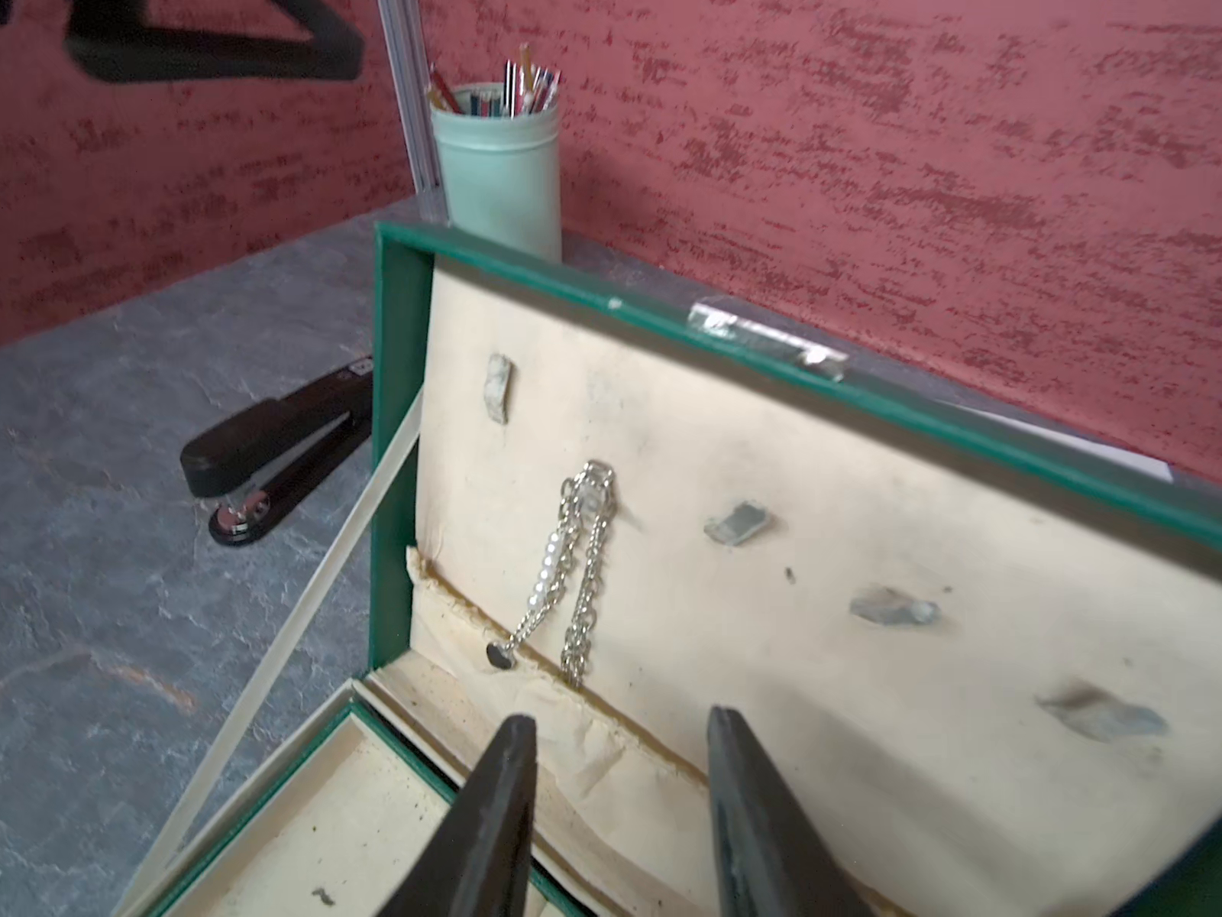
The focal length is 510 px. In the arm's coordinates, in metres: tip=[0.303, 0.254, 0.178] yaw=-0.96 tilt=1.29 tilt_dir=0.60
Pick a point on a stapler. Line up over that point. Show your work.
Stapler: at (260, 434)
Going straight down, the gripper lands at: (607, 874)
Offset right in the picture ≈ -0.206 m
Offset up in the picture ≈ 0.188 m
Picture right, in the arm's axes = (cos(yaw), sin(yaw)) = (cos(-0.96), sin(-0.96)) = (0.574, -0.819)
Picture up, in the arm's axes = (-sin(yaw), cos(yaw)) = (0.819, 0.574)
Move = offset right * picture right + offset up * picture up = -0.206 * (0.574, -0.819) + 0.188 * (0.819, 0.574) = (0.036, 0.277) m
New position = tip + move = (0.303, 0.254) + (0.036, 0.277) = (0.339, 0.531) m
Length of the move = sqrt(0.036^2 + 0.277^2) = 0.279 m
Lined up to begin with (within 0.02 m)? 0.279 >= 0.02, so no
